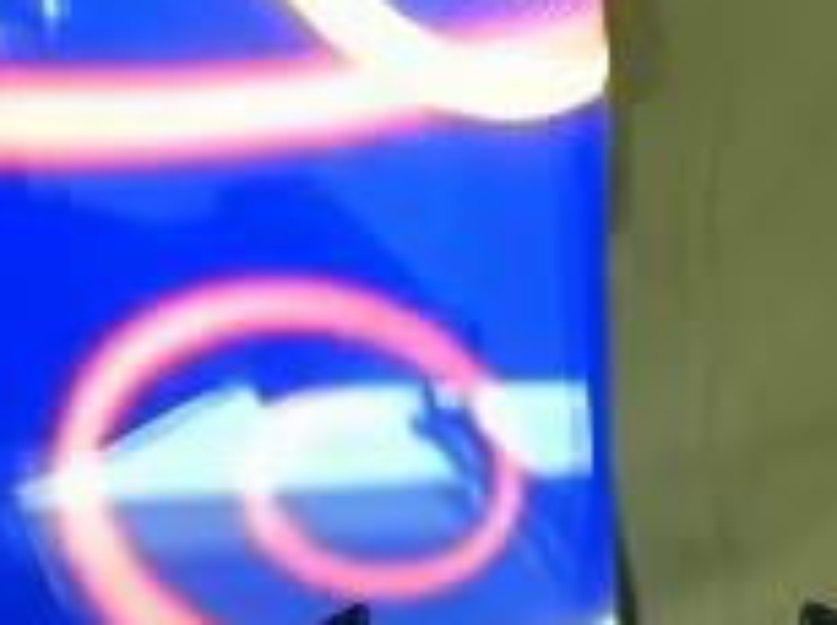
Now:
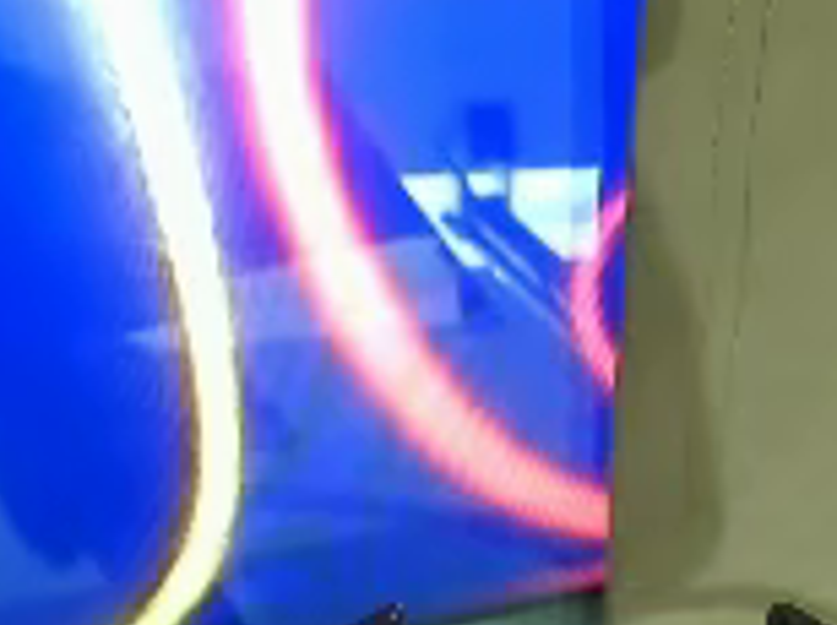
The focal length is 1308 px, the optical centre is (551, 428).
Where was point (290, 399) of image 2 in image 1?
moved
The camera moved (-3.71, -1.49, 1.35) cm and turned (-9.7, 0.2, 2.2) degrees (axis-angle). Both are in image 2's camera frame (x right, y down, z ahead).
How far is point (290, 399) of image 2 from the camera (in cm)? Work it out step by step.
Same point in image 1: it moved, so can't triangulate
Depth by eye ≈ 18.7 cm
